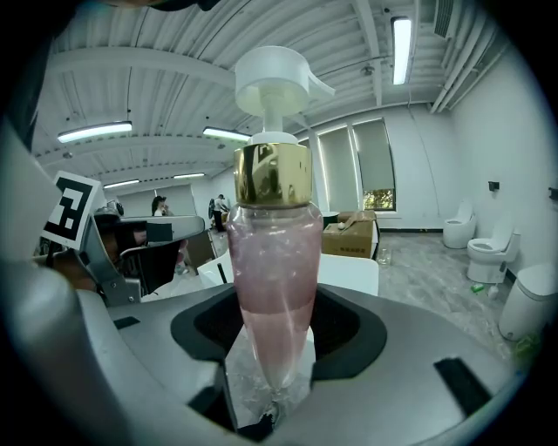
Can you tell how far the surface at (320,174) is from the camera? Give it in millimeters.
Its depth is about 3109 millimeters.
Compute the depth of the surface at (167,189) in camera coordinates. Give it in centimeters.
That's 467.1 centimeters.
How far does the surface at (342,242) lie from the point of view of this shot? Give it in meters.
I'd estimate 1.766 meters.
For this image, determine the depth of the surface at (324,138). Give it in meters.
About 2.861 meters.
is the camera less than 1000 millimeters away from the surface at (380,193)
No
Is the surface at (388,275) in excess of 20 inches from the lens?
Yes
